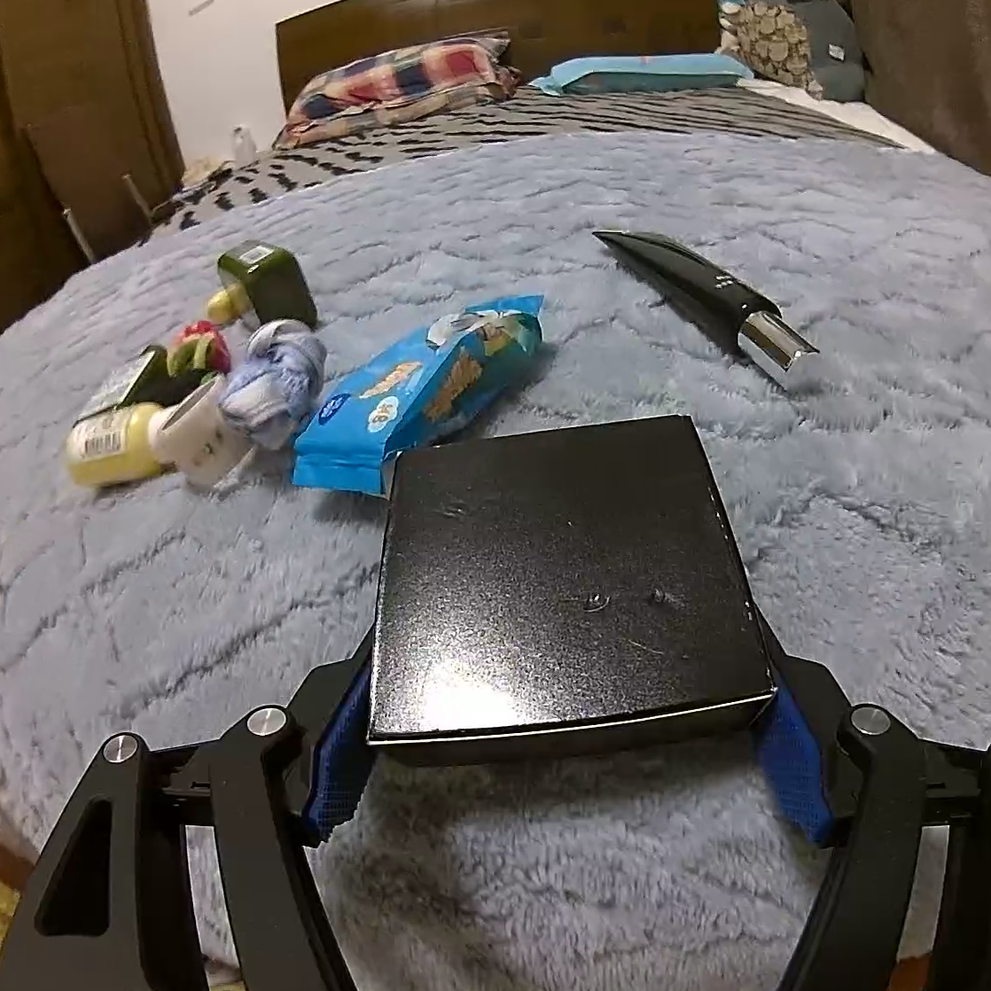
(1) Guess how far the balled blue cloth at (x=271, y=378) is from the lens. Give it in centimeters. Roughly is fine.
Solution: 15 cm
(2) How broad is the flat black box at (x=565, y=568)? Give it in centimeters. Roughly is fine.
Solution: 7 cm
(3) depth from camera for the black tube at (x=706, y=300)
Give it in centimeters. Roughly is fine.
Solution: 18 cm
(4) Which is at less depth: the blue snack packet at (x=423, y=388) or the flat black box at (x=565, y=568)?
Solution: the flat black box
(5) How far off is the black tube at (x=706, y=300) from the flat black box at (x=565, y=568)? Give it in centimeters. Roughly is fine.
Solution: 13 cm
